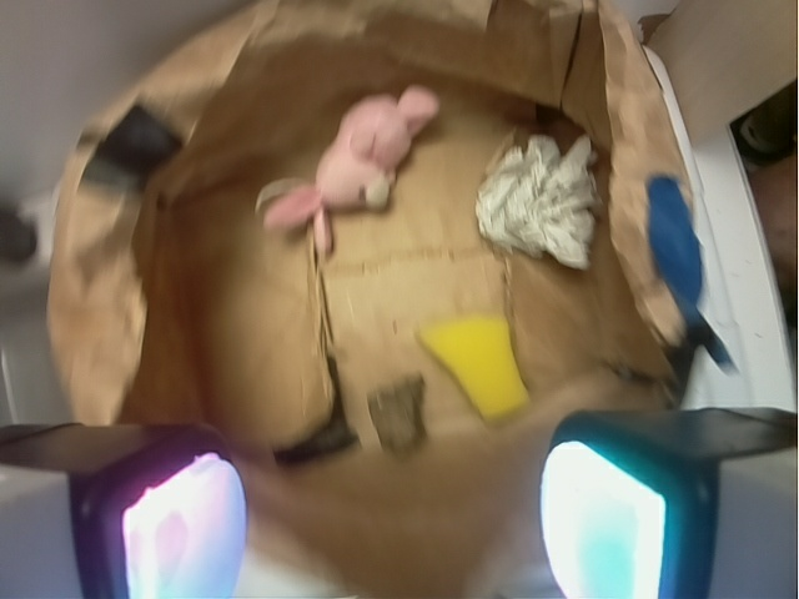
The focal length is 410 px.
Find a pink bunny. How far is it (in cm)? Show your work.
Pixel: (356, 171)
Opposite edges: (290, 227), (434, 95)
Apparent size = √((434 - 290)² + (227 - 95)²) = 195 px
Physical size ≈ 10.5 cm
Depth = focal length × physical size / apparent size = 410 × 10.5 / 195 = 22.1 cm
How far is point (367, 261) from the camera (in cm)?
24.2
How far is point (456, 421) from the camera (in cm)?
23.2
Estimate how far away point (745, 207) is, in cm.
24.1
